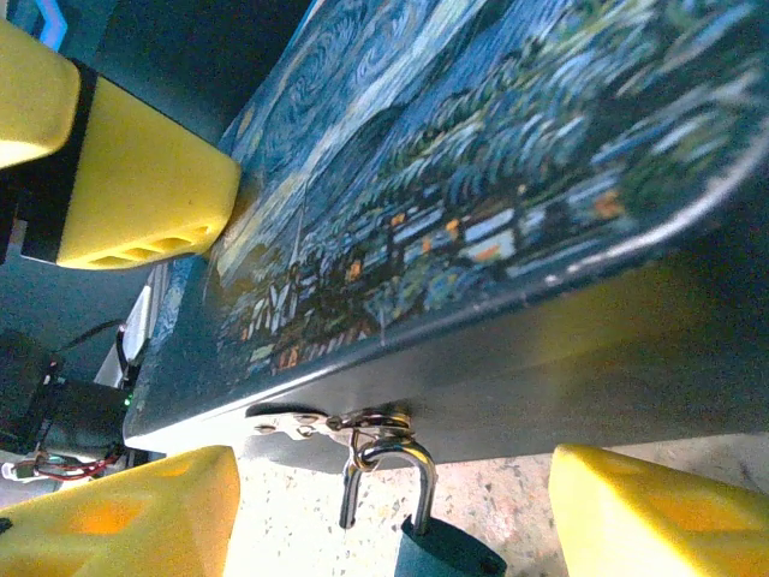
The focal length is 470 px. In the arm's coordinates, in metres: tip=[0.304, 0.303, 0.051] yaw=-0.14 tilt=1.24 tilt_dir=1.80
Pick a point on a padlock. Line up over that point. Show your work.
Padlock: pixel (439, 547)
Going straight down, the gripper lands at: (393, 468)
Offset right in the picture ≈ -0.001 m
Offset up in the picture ≈ -0.012 m
Picture right, in the arm's axes = (cos(yaw), sin(yaw)) = (cos(-0.14), sin(-0.14)) = (0.990, -0.140)
Picture up, in the arm's axes = (-sin(yaw), cos(yaw)) = (0.140, 0.990)
Move = offset right × picture right + offset up × picture up = -0.001 × (0.990, -0.140) + (-0.012) × (0.140, 0.990) = (-0.003, -0.012) m
New position = tip + move = (0.304, 0.303) + (-0.003, -0.012) = (0.301, 0.291) m
Length of the move = √((-0.003)² + (-0.012)²) = 0.012 m
Already lined up (within 0.02 m)? 0.012 < 0.02, so yes
